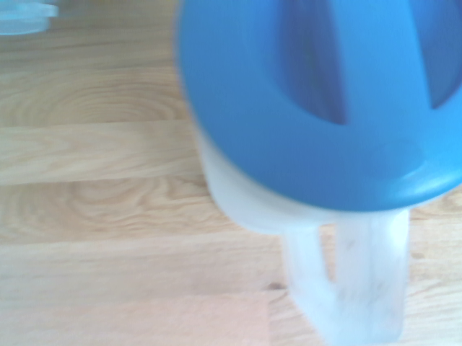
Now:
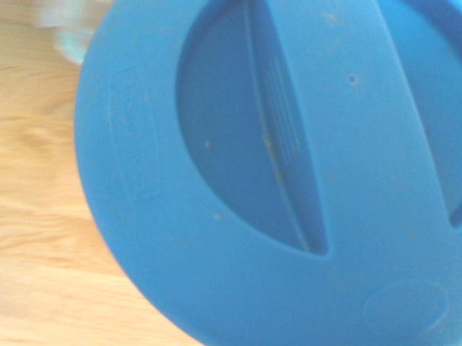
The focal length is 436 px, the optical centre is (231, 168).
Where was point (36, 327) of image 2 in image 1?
out of view
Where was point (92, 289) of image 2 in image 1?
[45, 258]
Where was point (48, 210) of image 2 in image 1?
out of view
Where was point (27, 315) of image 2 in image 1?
out of view
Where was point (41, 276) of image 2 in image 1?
out of view
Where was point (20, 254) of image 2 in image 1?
out of view
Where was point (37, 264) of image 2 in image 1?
out of view
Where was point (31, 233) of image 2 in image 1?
out of view
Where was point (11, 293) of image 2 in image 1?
out of view
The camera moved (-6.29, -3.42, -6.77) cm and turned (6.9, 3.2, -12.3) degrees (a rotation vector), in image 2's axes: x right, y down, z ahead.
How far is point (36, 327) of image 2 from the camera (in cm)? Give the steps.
Match in image 1: out of view, so can't triangulate
Estimated depth ≈ 41.3 cm
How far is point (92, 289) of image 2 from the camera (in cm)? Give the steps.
Match in image 1: (45, 258)
Lens distortion: small
With the camera's turn undone = (45, 258) rotated by (-6.9, -3.2, 12.3) degrees = (-12, 270)
Disparity in x = -12 − 92 = -104 px
Pixels from centre = -12 − 231 = -243 px
Depth = (focal length × move right − pixels from centre × move ahead) ÷ disparity = (436 × (-6.29) − (-243) × (-6.77)) ÷ (-104) = (-2742.44 − 1645.11) ÷ (-104) = -4387.55 ÷ (-104) = 42.2 cm
